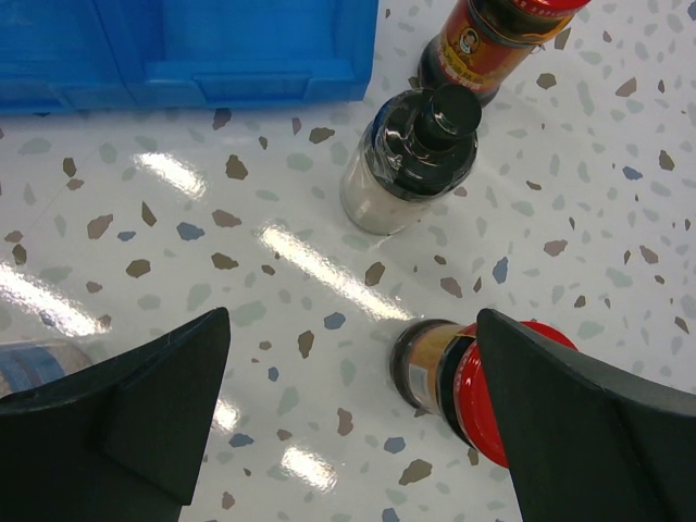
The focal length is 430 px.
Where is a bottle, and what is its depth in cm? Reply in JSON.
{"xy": [414, 157], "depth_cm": 21.4}
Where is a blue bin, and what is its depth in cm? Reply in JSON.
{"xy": [66, 42], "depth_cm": 29.8}
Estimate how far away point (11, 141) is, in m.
0.287
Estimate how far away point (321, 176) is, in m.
0.323
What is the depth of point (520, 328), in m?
0.118
